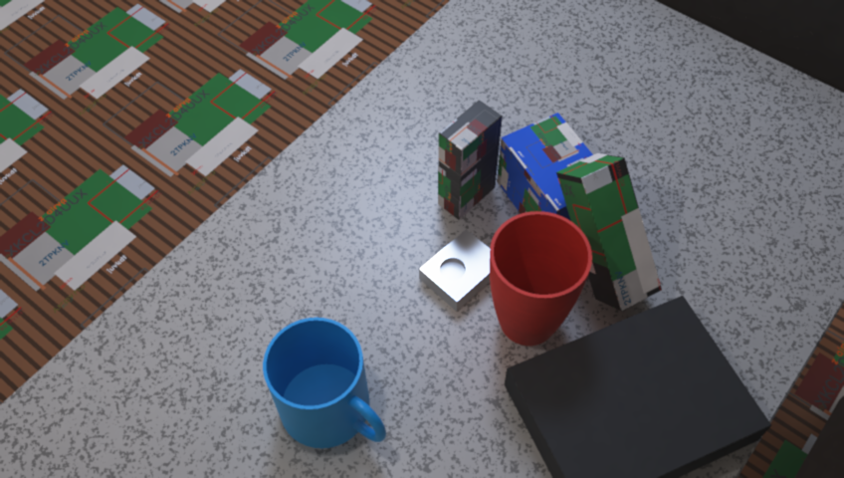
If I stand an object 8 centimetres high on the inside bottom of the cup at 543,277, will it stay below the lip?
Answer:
yep
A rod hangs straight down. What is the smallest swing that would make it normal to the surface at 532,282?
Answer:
~79 degrees
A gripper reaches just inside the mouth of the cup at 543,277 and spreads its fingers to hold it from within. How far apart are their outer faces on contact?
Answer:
~8 centimetres
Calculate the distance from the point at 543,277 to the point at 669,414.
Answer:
~18 centimetres
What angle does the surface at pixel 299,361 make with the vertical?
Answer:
~0 degrees
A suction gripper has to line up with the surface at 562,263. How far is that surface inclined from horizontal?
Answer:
~83 degrees
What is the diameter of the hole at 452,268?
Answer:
~3 centimetres
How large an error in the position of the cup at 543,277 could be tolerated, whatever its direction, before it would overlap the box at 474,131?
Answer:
~10 centimetres
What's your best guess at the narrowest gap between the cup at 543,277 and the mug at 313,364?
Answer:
~13 centimetres
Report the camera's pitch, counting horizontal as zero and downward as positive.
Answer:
~57 degrees
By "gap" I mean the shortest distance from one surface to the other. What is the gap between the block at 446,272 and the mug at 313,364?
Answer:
~12 centimetres
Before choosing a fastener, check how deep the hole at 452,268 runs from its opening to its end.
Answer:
~1 centimetre
